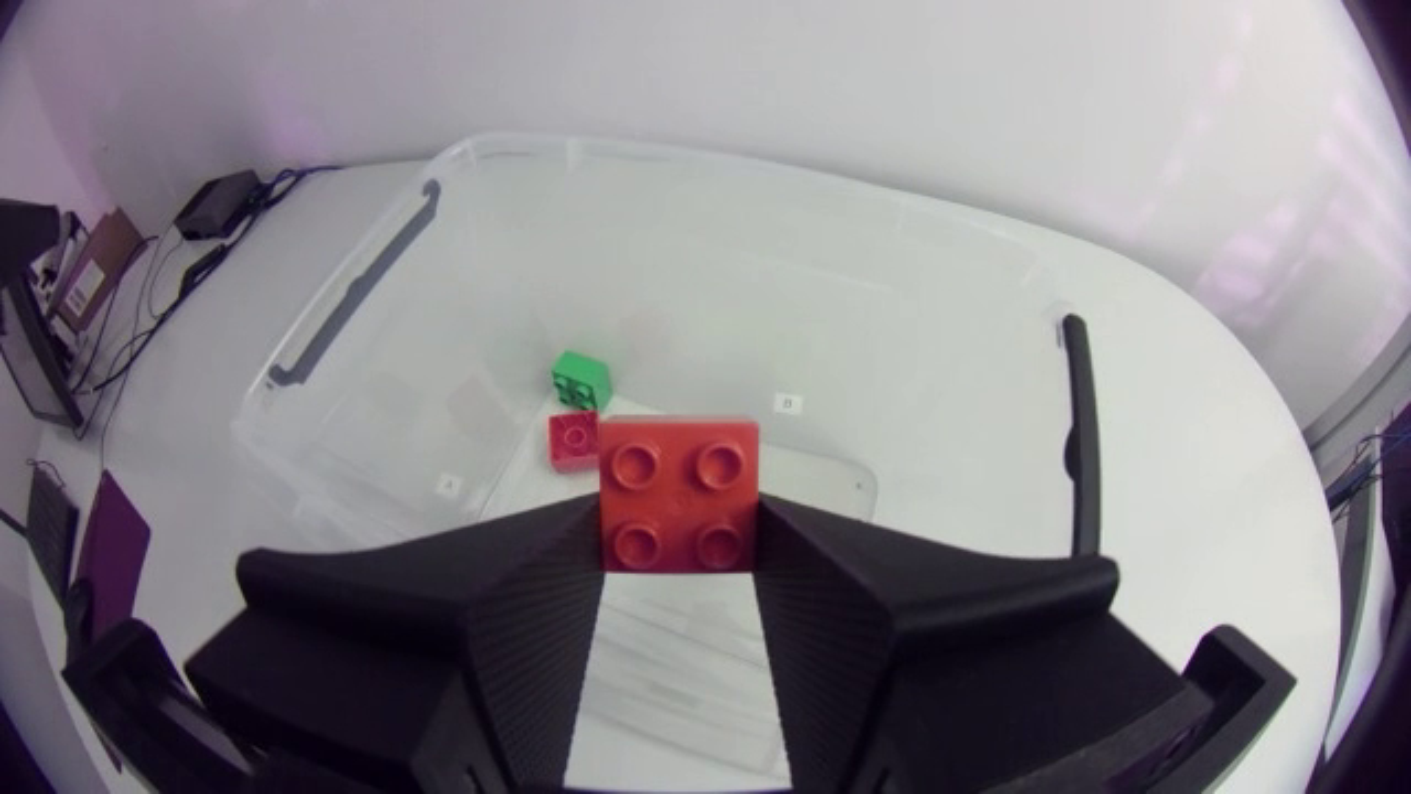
Prompt: how wide would u say the green brick located at (x=578, y=369) is
Measure in cm.
Response: Around 4 cm

Prompt: Find the true width of the held red brick located at (x=677, y=497). Measure in cm.
Response: Around 3 cm

Prompt: Quick one: the held red brick located at (x=677, y=497) or the green brick located at (x=578, y=369), which is farther out from the camera?
Response: The green brick

